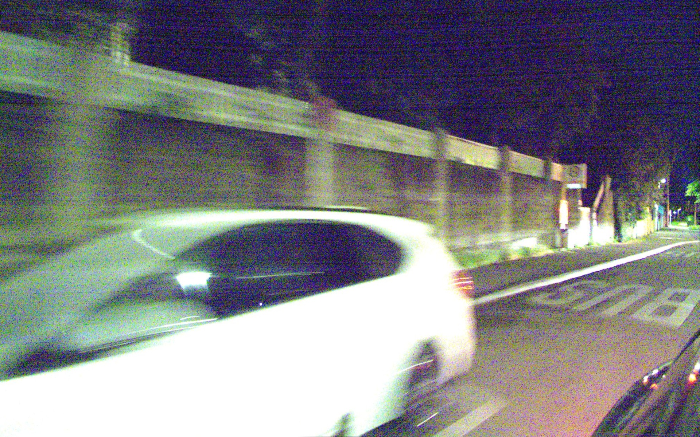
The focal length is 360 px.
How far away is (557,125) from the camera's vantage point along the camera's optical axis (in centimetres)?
1351

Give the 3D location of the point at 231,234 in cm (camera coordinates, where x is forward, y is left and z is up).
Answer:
(183, 57, -10)

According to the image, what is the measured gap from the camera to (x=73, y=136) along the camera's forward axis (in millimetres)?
4439

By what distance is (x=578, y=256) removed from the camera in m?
12.4

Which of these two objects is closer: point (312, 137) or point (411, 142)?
point (312, 137)

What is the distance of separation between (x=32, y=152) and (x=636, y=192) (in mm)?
28952

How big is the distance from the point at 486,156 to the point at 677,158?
20.4 meters

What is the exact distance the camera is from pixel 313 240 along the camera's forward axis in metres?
3.18

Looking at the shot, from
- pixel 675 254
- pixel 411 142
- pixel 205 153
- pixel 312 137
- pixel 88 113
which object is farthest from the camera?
pixel 675 254

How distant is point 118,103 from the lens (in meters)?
4.85

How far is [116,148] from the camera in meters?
4.74

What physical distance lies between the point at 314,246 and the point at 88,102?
364 centimetres

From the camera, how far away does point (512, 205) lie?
465 inches

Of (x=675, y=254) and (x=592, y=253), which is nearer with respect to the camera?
(x=592, y=253)

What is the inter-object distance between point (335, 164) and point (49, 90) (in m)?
4.33

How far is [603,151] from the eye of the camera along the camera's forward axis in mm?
22200

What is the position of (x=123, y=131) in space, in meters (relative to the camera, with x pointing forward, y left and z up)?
(4.78, 2.94, 1.05)

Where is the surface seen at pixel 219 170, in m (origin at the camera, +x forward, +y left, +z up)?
(5.56, 1.94, 0.66)

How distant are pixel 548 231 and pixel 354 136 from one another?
32.9 feet

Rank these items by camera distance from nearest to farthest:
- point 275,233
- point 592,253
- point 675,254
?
point 275,233
point 592,253
point 675,254

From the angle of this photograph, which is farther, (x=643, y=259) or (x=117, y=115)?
(x=643, y=259)

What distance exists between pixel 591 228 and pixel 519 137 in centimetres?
711

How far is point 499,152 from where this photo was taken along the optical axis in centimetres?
1159
